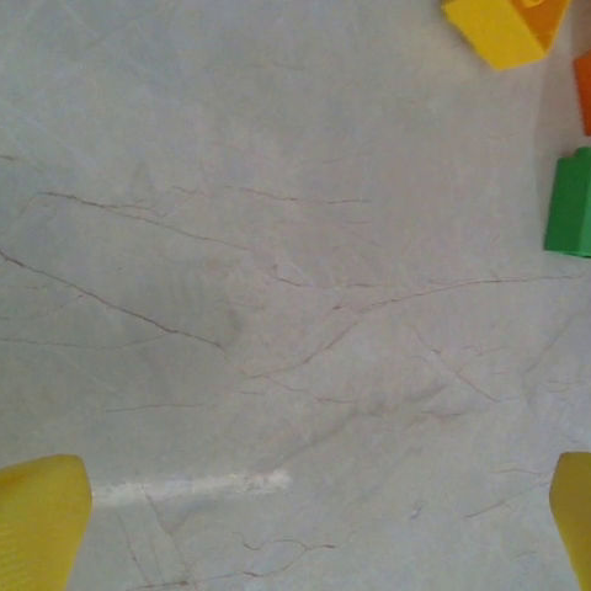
1. Before grasping, in my camera's picture, do I need to go up or down to point straight at the green studded plastic brick?
up
2. Sideways, where's the green studded plastic brick compared to the fingertips, in cm?
right: 10.6
